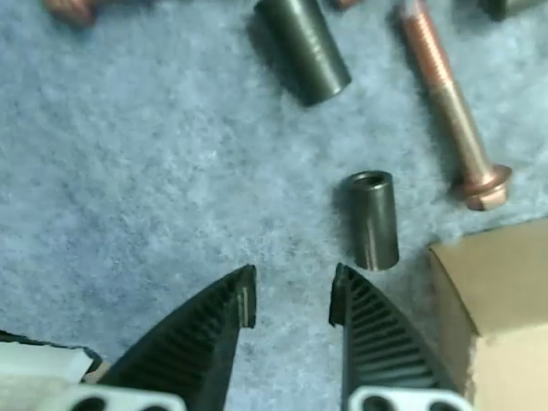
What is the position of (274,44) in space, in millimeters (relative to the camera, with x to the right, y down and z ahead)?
(-3, -54, 129)

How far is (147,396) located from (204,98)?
98 mm

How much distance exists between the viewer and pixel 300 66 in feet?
0.390

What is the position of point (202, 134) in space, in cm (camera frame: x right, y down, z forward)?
(-3.0, -2.6, 14.2)

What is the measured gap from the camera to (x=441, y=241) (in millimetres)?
155

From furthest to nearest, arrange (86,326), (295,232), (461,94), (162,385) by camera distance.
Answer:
(86,326) > (295,232) > (461,94) > (162,385)

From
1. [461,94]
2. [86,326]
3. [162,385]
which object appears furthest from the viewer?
[86,326]

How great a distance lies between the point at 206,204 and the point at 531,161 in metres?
0.123

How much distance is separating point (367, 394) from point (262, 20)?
0.105 meters

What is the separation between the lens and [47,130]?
0.144 meters

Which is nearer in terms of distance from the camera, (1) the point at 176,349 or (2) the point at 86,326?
(1) the point at 176,349

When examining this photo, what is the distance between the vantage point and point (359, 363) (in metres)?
0.084

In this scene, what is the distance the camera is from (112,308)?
0.581ft

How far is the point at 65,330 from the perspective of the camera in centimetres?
18.3

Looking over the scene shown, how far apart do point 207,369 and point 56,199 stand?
11.0cm

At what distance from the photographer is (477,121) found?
13.7 cm

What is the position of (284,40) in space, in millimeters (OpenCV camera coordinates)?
(0, -50, 116)

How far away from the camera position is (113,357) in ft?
0.621

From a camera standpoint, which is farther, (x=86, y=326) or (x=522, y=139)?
(x=86, y=326)

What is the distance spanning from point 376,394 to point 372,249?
0.237 feet

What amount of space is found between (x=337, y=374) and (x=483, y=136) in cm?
12.7

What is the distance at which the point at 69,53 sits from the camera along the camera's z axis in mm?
132

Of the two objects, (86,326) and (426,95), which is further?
(86,326)
